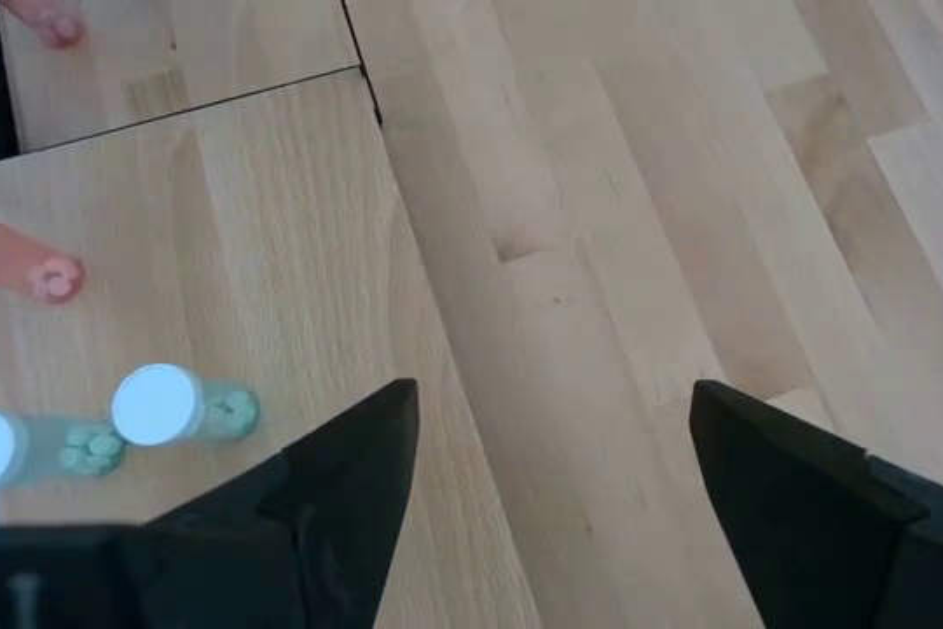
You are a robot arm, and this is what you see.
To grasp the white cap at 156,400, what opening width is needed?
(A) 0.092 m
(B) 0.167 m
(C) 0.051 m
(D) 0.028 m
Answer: D
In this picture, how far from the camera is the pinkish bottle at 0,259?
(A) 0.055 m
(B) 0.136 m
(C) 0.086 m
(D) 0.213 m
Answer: D
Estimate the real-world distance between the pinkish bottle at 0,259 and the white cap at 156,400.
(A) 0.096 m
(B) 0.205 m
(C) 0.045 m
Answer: A
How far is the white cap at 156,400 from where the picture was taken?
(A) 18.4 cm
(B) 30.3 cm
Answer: A
